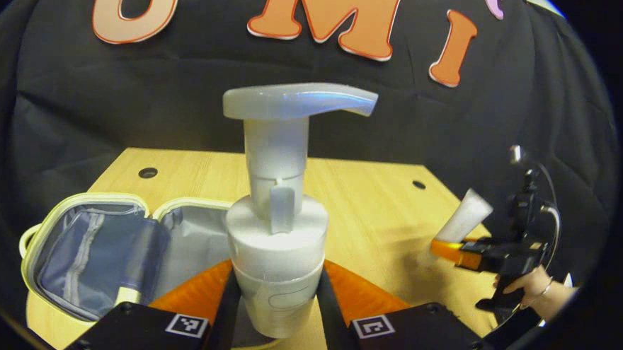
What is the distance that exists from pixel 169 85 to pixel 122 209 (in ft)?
1.249

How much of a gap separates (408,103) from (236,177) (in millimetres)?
576

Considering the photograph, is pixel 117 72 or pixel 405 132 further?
pixel 405 132

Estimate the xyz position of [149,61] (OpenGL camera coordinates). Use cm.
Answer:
(-40.3, 33.4, -40.1)

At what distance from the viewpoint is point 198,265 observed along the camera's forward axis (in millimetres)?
324

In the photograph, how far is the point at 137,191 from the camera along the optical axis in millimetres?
426

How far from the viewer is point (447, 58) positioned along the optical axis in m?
0.543

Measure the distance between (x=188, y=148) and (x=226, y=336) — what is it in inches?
26.18

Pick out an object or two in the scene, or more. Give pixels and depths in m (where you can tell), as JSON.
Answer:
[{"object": "white tube", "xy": [464, 220]}, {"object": "white pump bottle", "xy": [277, 213], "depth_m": 0.091}, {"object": "open pale-yellow suitcase", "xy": [99, 248], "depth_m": 0.243}]

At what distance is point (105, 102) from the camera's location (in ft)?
1.403

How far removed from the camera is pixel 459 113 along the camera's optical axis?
0.713 m

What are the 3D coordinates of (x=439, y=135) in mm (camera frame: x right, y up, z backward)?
(501, 164, -762)

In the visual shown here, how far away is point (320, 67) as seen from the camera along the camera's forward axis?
512mm

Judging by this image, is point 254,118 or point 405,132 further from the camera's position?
point 405,132

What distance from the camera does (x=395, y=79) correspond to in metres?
0.569

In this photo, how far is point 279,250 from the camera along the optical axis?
0.289 feet

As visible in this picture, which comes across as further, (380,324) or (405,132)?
(405,132)

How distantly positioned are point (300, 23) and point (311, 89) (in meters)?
0.493
